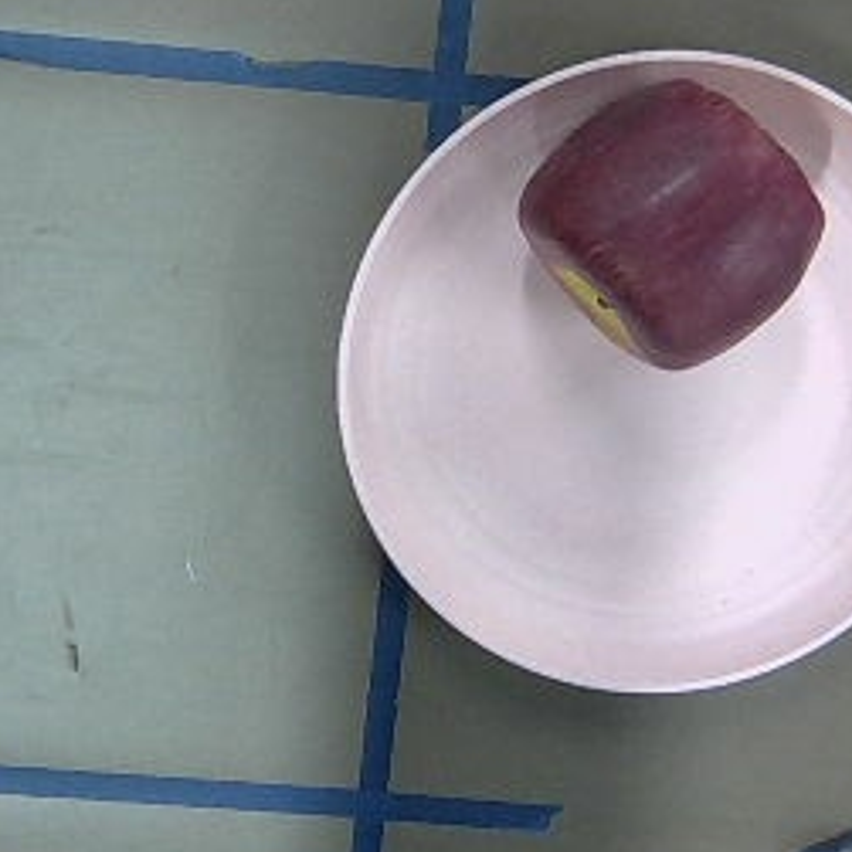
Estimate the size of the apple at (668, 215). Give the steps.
Physical span ≈ 7.3 cm
Edge pixels: (579, 126), (769, 316)
Span in pixels = √((769 - 579)² + (316 - 126)²) = 269 px
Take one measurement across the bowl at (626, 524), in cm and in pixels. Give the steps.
Physical span ≈ 19.7 cm
Edge pixels: (661, 52), (661, 690)
Span in pixels = 690 - 52 = 638 px
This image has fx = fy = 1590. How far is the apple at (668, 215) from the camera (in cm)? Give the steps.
Distance = focal length · physical span / span in pixels = 1590 · 7.3 / 269 = 43.1 cm
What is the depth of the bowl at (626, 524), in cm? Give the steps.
Distance = focal length · physical span / span in pixels = 1590 · 19.7 / 638 = 49.1 cm
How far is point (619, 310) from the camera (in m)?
0.433
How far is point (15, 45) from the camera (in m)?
0.484
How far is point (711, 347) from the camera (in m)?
0.434
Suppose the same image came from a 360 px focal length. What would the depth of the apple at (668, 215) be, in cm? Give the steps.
Distance = focal length · physical span / span in pixels = 360 · 7.3 / 269 = 9.8 cm
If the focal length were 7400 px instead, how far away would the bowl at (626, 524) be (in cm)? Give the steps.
Distance = focal length · physical span / span in pixels = 7400 · 19.7 / 638 = 228.5 cm
